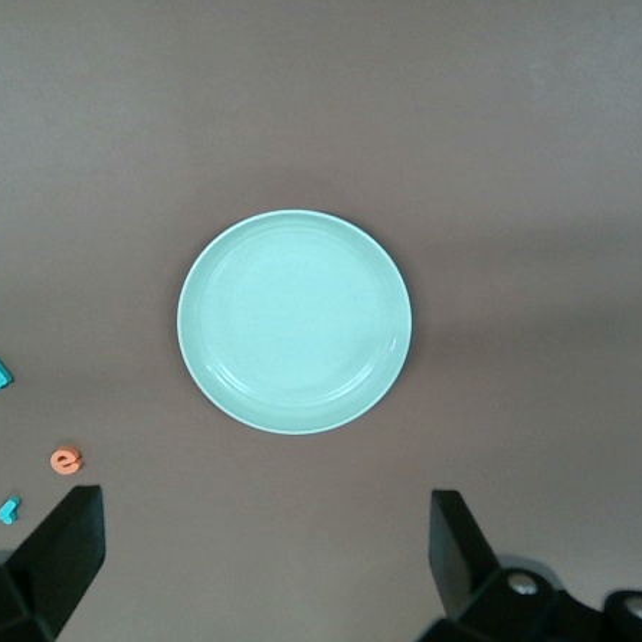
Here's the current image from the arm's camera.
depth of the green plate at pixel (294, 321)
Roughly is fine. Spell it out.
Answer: forty-nine centimetres
